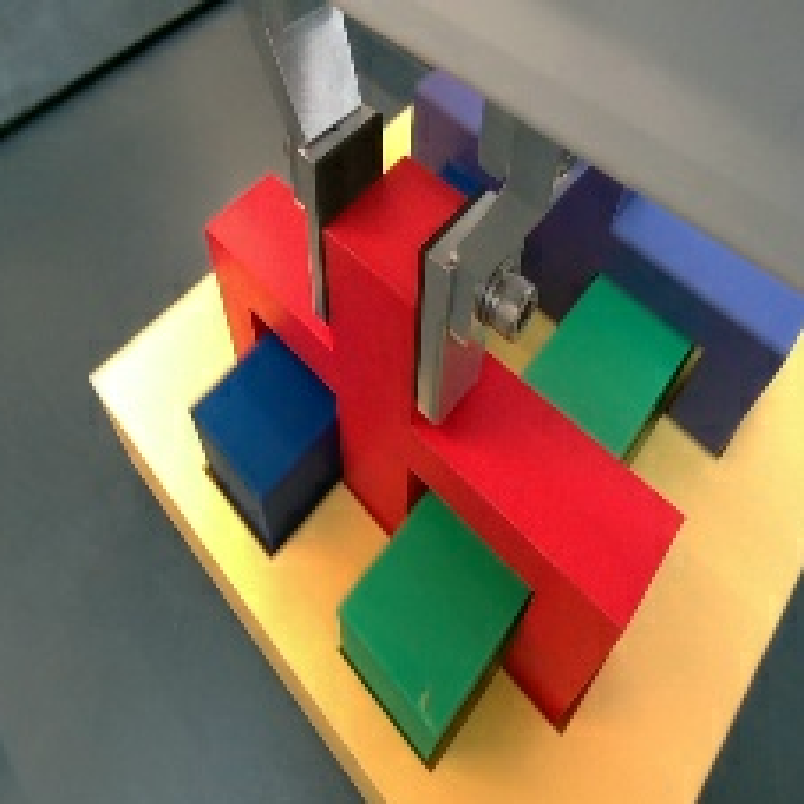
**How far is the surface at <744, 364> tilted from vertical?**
1 degree

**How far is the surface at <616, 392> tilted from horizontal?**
1 degree

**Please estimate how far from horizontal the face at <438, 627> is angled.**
2 degrees

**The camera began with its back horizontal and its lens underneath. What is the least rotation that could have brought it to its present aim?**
37 degrees

